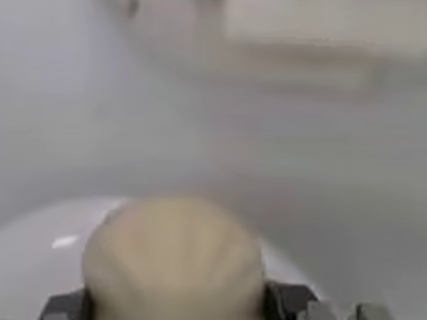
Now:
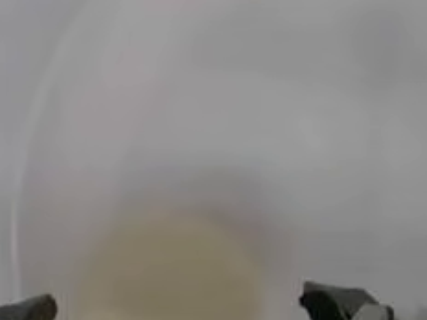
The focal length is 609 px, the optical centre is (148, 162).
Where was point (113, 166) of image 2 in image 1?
out of view
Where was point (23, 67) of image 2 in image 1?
out of view
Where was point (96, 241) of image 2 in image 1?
out of view
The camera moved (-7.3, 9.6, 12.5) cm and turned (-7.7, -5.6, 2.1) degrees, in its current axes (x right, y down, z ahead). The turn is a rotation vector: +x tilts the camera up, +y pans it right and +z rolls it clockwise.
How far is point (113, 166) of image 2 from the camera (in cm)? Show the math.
Match in image 1: out of view, so can't triangulate
Depth by eye: about 27.7 cm
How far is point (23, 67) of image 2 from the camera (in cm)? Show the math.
Match in image 1: out of view, so can't triangulate
Depth by eye: about 29.3 cm
